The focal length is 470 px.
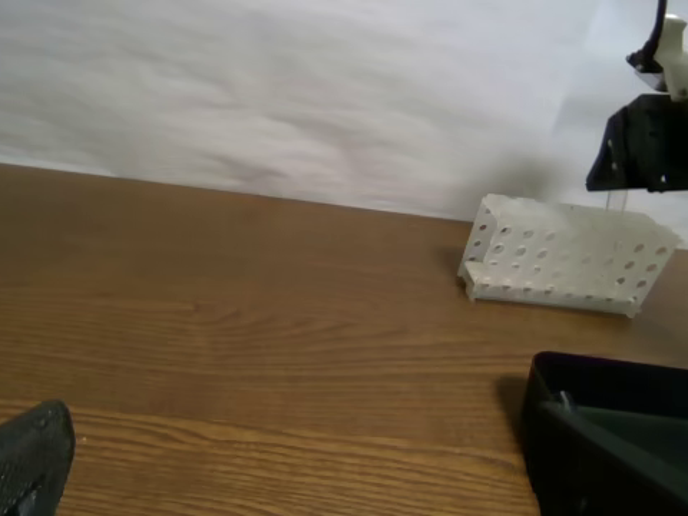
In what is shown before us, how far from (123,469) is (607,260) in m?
0.46

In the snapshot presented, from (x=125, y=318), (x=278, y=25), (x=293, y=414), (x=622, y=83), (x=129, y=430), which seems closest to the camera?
(x=129, y=430)

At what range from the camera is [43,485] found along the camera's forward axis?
0.272 feet

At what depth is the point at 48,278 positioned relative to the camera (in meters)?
0.40

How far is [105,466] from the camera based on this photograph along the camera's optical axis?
257 mm

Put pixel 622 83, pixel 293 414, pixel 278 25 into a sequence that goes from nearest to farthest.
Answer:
1. pixel 293 414
2. pixel 278 25
3. pixel 622 83

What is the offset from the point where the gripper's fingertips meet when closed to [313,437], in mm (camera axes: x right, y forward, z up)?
(-11, 208, -82)

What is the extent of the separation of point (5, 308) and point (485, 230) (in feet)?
1.44

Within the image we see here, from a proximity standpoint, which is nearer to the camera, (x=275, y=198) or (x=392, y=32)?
(x=392, y=32)

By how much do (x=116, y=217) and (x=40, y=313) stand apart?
7.29 inches

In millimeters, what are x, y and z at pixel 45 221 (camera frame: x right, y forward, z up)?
(-330, 479, 41)

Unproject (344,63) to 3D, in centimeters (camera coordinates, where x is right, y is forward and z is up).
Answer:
(0.0, 55.3, 23.0)

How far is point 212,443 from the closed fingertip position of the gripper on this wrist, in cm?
21.8

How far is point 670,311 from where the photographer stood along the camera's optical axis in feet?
1.76

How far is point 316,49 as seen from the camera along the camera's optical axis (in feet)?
1.78

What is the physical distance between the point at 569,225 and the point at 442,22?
0.27 m

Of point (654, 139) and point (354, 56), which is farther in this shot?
point (354, 56)

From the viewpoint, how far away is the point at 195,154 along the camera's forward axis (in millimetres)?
600

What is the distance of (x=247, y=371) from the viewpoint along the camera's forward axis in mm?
344

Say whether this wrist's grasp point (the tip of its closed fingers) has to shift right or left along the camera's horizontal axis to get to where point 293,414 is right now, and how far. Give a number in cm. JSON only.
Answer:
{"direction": "left", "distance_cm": 2.6}

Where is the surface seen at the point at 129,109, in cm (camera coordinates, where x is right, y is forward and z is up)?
(-27.4, 56.7, 19.0)

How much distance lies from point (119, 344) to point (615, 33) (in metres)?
0.62

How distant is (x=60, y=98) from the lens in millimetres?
556

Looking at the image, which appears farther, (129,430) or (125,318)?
(125,318)

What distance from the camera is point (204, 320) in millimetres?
385

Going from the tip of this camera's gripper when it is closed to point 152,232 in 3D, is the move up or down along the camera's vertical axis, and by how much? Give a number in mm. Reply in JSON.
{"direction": "up", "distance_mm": 64}

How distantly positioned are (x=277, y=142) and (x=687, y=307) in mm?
510
